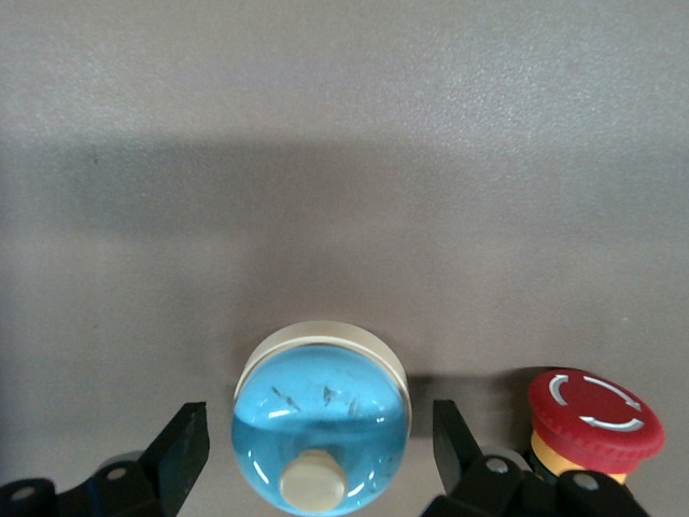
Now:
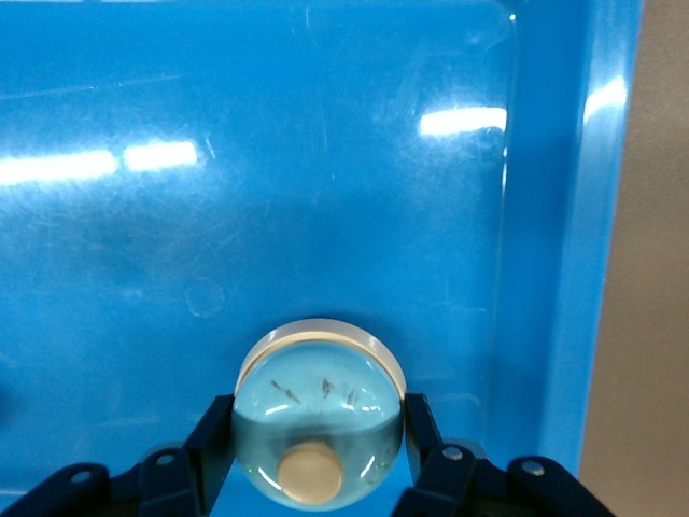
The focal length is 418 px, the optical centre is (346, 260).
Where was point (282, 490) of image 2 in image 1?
moved
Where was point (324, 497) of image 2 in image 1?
moved
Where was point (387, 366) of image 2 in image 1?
moved
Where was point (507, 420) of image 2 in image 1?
out of view
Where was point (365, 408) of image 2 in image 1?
moved
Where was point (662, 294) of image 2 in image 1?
[55, 332]
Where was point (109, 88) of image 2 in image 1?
out of view
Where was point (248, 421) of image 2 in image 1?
moved
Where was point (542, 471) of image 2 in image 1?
on the gripper
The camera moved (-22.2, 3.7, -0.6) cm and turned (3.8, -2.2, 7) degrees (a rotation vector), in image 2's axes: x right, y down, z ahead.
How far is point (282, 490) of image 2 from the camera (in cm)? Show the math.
Same point in image 1: it moved, so can't triangulate
Depth ≈ 12.5 cm
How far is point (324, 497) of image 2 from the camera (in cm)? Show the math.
Same point in image 1: it moved, so can't triangulate
Depth ≈ 12.0 cm
